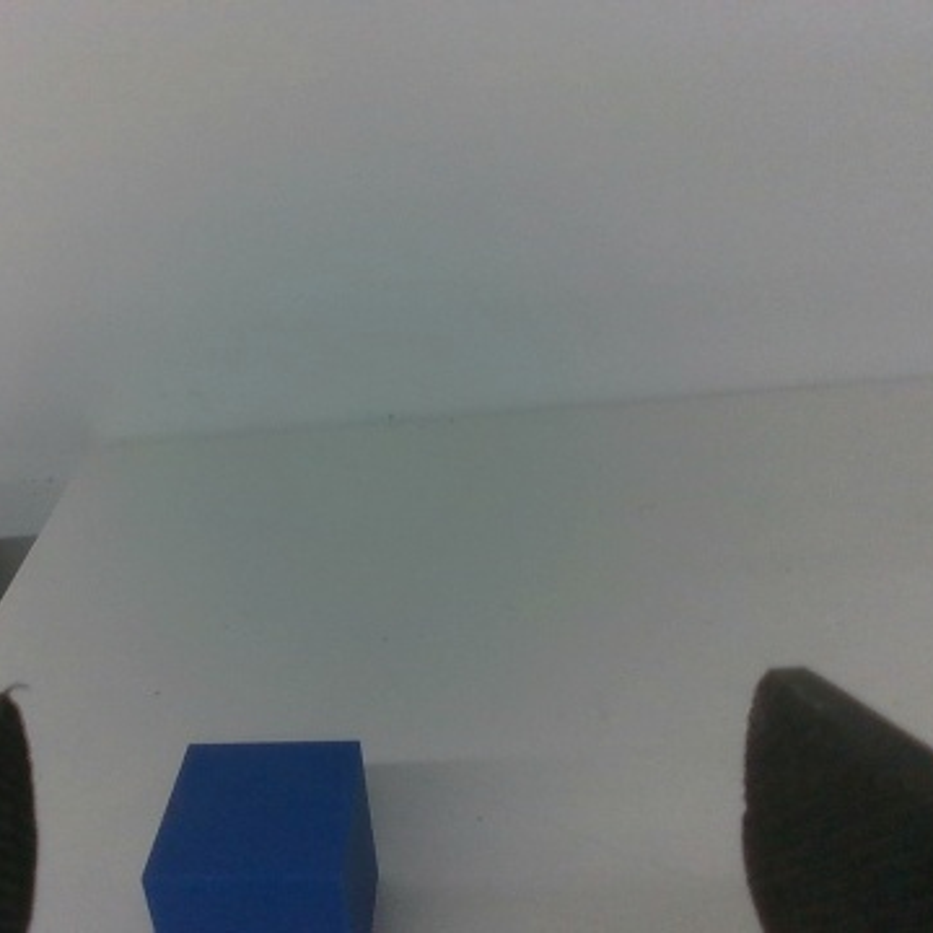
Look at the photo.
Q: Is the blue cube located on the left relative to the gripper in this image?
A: yes
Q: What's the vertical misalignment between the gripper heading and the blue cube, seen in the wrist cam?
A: 0.125 m down
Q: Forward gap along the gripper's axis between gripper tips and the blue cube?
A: 0.140 m
